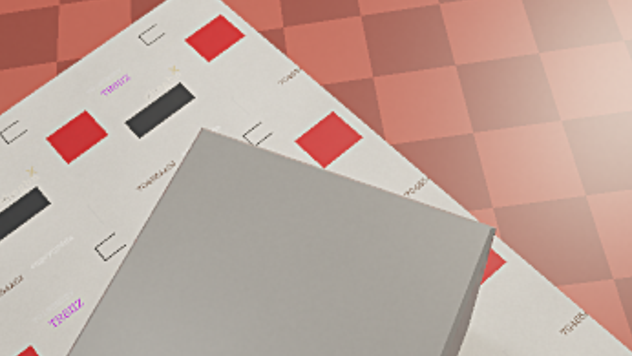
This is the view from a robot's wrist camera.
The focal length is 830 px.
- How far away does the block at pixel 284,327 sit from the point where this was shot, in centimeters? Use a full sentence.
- Along the camera's viewing axis, the block at pixel 284,327 is 15.2 centimeters out.
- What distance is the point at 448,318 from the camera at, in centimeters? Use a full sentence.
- The distance between the lens and the point at 448,318 is 15.1 centimeters.
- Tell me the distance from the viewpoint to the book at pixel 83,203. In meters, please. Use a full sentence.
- The book at pixel 83,203 appears at a camera distance of 0.232 meters.
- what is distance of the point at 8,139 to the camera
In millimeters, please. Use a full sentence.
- The camera sees the point at 8,139 at a depth of 245 millimeters.
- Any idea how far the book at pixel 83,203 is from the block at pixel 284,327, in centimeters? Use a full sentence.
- The distance separating the book at pixel 83,203 and the block at pixel 284,327 is roughly 10.3 centimeters.
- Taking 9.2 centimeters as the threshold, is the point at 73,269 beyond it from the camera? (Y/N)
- Y
